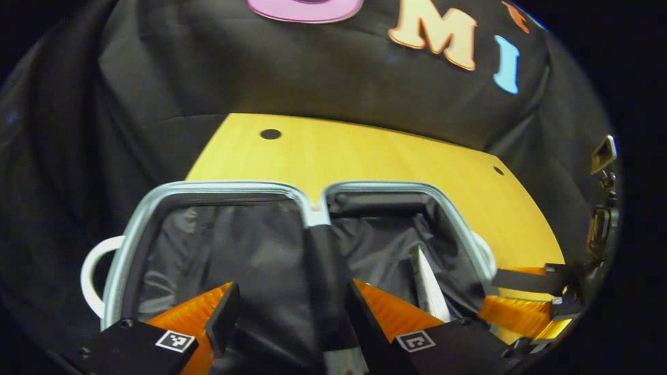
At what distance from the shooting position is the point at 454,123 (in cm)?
68.2

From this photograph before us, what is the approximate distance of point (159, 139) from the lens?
51.1 cm

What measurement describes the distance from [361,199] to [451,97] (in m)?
0.583

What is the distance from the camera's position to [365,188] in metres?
0.309

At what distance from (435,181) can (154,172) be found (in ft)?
2.856

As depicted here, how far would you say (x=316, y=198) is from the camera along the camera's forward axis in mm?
377

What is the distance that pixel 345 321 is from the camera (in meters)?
0.156

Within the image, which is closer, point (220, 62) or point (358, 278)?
point (358, 278)

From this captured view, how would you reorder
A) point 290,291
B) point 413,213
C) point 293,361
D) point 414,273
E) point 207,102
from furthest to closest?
point 207,102, point 413,213, point 414,273, point 290,291, point 293,361

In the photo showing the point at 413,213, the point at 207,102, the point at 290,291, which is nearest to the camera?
the point at 290,291

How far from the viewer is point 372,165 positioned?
499mm

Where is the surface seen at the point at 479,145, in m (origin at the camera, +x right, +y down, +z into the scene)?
(0.625, -0.204, 0.764)

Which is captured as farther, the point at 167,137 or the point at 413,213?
the point at 167,137

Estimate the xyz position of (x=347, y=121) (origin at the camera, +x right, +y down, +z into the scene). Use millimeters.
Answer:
(48, -226, 636)

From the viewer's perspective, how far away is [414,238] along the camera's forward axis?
1.062ft

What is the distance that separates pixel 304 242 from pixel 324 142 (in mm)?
350

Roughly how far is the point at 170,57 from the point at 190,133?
28.0 centimetres

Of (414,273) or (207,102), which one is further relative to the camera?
(207,102)

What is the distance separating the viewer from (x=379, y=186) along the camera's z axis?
31.5 centimetres

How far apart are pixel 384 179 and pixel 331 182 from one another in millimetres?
124

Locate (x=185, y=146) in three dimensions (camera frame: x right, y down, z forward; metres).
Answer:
(-0.453, -0.156, 0.561)

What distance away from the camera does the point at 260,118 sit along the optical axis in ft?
1.873

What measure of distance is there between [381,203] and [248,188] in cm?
19.1
